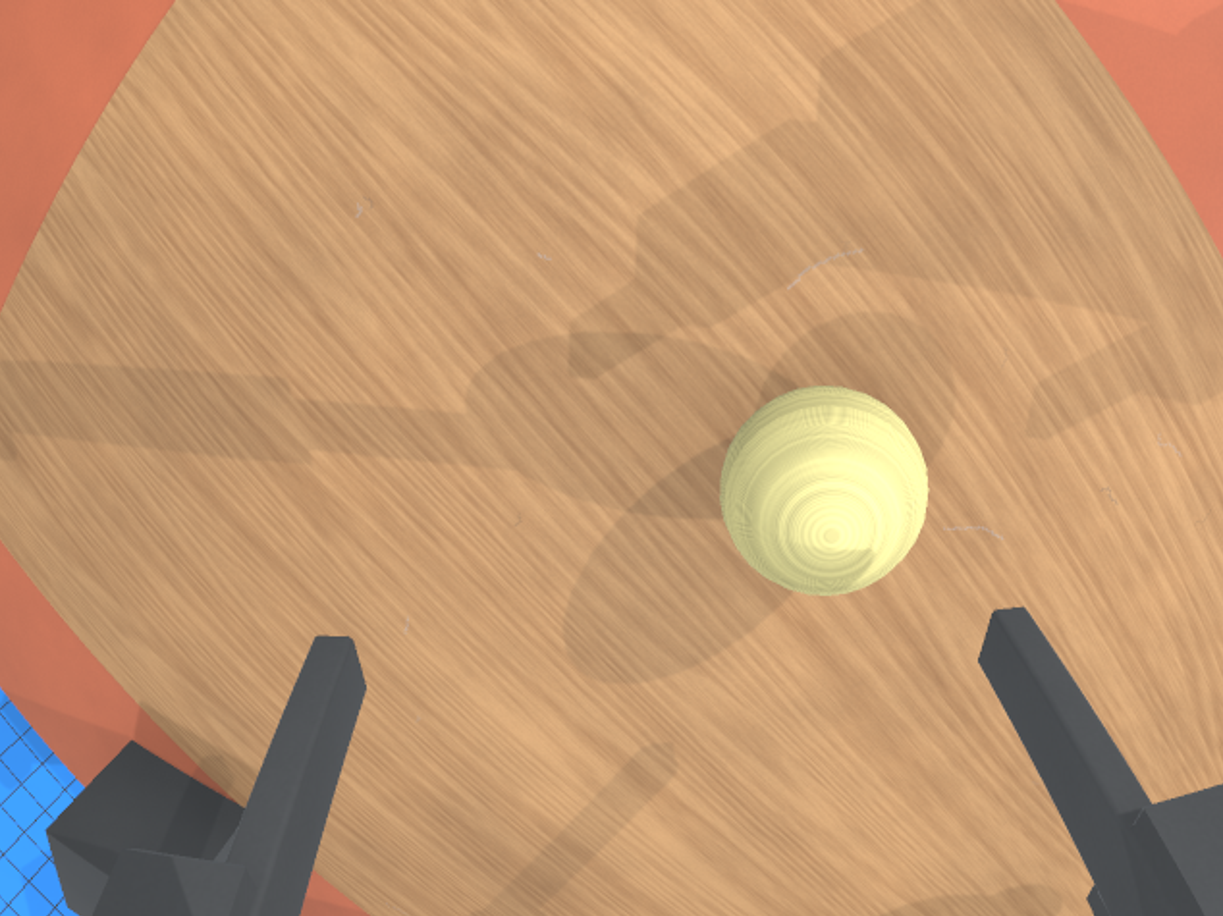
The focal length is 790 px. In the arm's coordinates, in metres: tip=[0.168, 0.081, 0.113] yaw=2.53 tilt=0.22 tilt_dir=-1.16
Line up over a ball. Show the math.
Ball: pixel (824, 490)
Where the gripper would land: (709, 499)
Error right in the image ≈ 0.021 m
Error up in the image ≈ 0.019 m
Image right, in the arm's axes = (cos(yaw), sin(yaw)) = (cos(2.53), sin(2.53)) = (-0.819, 0.574)
Image up, in the arm's axes = (-sin(yaw), cos(yaw)) = (-0.574, -0.819)
Move = error right × image right + error up × image up = 0.021 × (-0.819, 0.574) + 0.019 × (-0.574, -0.819) = (-0.028, -0.004) m
Target = tip + move = (0.168, 0.081) + (-0.028, -0.004) = (0.140, 0.077) m
Distance to move = √((-0.028)² + (-0.004)²) = 0.028 m
Lined up before the move (within 0.02 m)? 0.028 ≥ 0.02, so no
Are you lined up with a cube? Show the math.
Cube: pixel (135, 818)
Where the gripper would land: (709, 499)
Error right in the image ≈ -0.188 m
Error up in the image ≈ -0.118 m
Image right, in the arm's axes = (cos(yaw), sin(yaw)) = (cos(2.53), sin(2.53)) = (-0.819, 0.574)
Image up, in the arm's axes = (-sin(yaw), cos(yaw)) = (-0.574, -0.819)
Move = error right × image right + error up × image up = -0.188 × (-0.819, 0.574) + (-0.118) × (-0.574, -0.819) = (0.222, -0.011) m
Target = tip + move = (0.168, 0.081) + (0.222, -0.011) = (0.390, 0.070) m
Distance to move = √(0.222² + (-0.011)²) = 0.222 m
Lined up (within 0.02 m)? 0.222 ≥ 0.02, so no
